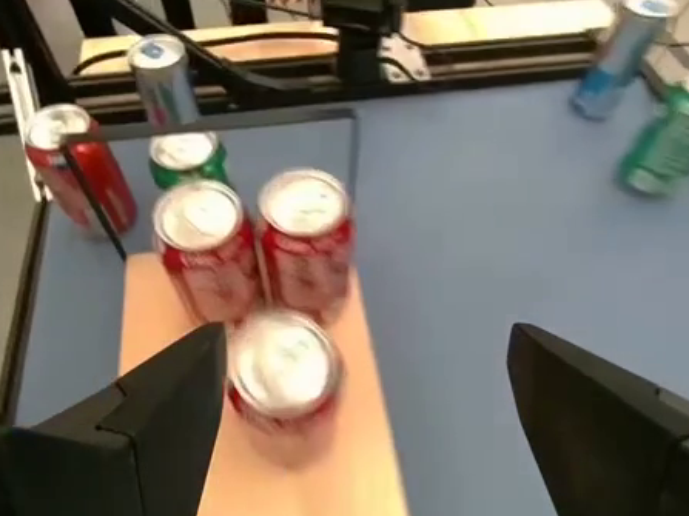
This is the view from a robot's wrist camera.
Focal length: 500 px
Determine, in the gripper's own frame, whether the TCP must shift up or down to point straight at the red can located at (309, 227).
Down
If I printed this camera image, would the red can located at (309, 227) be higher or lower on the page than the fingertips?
Higher
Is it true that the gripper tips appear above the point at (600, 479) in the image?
Yes
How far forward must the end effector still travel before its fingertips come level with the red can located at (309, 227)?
201 millimeters
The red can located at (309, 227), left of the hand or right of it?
Left
